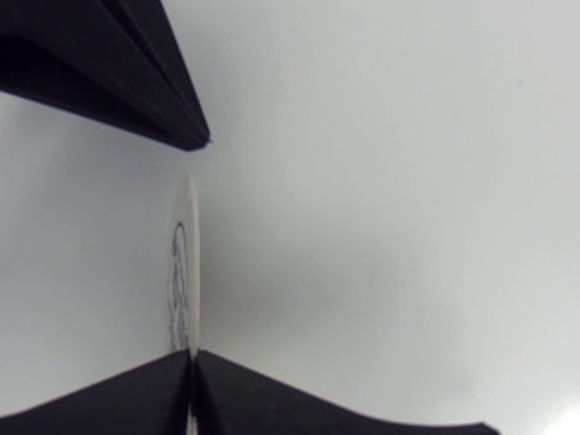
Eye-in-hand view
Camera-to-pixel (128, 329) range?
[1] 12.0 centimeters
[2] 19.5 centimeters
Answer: 2
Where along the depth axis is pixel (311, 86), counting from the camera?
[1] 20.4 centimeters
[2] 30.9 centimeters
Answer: 1
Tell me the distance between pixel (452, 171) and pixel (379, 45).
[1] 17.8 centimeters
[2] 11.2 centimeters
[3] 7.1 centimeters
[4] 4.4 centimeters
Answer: 3
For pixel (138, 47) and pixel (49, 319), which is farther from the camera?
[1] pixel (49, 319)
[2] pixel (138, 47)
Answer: 1
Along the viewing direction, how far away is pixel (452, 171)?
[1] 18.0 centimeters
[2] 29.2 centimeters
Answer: 1
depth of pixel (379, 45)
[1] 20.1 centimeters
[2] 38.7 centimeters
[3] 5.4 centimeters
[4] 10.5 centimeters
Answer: 1
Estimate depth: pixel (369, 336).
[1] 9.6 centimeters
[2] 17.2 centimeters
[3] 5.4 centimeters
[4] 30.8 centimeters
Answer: 2
